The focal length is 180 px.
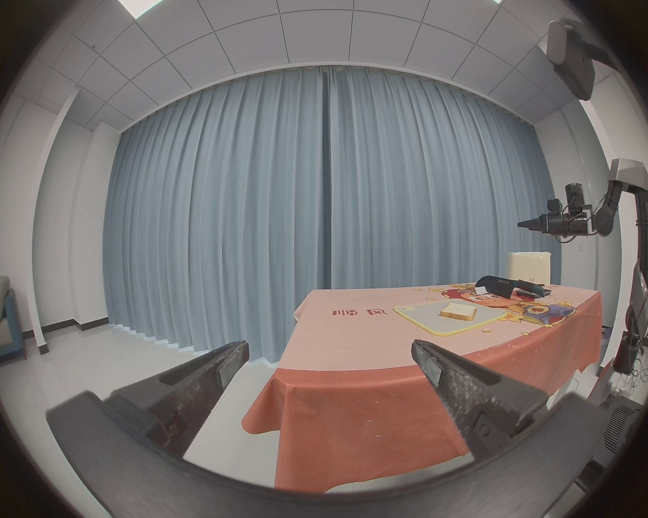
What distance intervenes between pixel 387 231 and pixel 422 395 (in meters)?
1.178

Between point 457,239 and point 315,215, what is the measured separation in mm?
1169

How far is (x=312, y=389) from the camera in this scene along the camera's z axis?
0.175m

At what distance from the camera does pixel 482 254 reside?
4.028 ft

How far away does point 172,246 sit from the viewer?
51.45 inches

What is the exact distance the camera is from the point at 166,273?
1.318 meters

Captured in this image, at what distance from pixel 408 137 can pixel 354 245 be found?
1.074 m

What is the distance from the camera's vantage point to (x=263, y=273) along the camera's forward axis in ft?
4.238

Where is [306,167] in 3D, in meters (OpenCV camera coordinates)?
(-0.130, -0.696, 1.251)

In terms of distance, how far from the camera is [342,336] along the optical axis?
30.9 centimetres

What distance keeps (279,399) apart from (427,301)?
0.518 m

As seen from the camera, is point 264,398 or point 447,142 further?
point 447,142

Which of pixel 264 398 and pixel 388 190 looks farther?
pixel 388 190

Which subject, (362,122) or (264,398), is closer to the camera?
(264,398)

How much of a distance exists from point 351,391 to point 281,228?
47.95 inches

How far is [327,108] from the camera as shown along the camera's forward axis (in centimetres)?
125.8

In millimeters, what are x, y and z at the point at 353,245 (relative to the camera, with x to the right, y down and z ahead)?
(215, -88, 1256)

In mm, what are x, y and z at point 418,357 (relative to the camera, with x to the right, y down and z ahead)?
(56, 59, 87)

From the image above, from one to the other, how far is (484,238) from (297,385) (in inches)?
72.17

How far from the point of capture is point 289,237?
49.31 inches

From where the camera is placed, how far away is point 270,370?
119.4 cm
